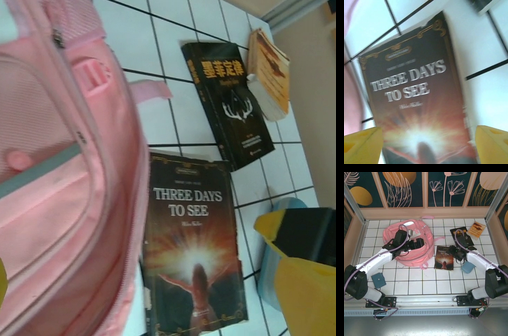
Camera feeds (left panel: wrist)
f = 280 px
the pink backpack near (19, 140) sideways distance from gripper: left: 9 centimetres
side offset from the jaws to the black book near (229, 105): right: 15 centimetres
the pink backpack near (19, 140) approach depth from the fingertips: 12 centimetres
